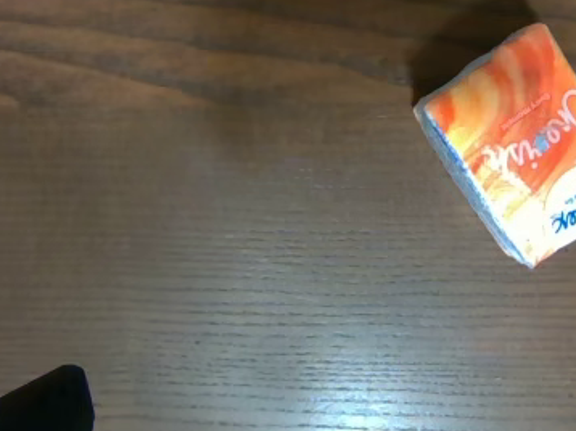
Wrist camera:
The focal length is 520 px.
Q1. What would it take, sideways and vertically, for the arm to point at the small orange tissue pack, in centimetres?
A1. 7.2 cm to the right and 0.4 cm up, roughly.

Q2. What's the range from the camera to the small orange tissue pack, in centimetres?
A2. Depth: 18.2 cm.

